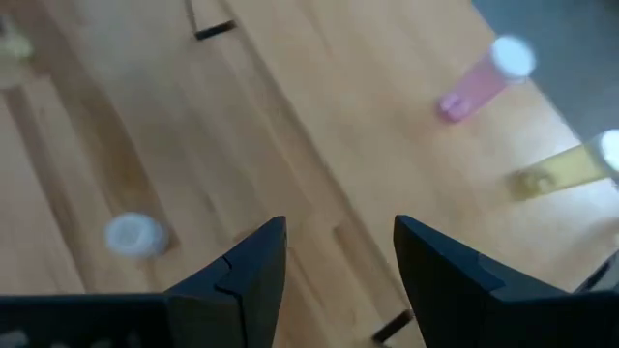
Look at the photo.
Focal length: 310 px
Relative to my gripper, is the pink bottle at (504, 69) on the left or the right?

Right!

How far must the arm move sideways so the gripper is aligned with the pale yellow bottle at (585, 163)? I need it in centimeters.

Just about 14.7 cm to the right.

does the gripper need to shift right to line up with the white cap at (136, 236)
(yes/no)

no

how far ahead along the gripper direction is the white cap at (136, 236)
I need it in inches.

That'd be 4.6 in.

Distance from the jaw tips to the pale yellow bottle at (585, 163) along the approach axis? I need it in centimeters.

About 7.7 cm along the axis.

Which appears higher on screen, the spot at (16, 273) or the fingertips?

The fingertips are higher in the image.

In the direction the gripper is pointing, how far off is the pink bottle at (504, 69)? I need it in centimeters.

Around 8.8 cm to go.

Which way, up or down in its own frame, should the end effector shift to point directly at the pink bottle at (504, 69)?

The gripper should go up.

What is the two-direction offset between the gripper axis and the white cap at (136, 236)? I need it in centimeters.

Move 15.2 cm to the left and 7.5 cm down.

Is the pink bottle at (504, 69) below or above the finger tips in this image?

In the image, the pink bottle at (504, 69) is above the finger tips.

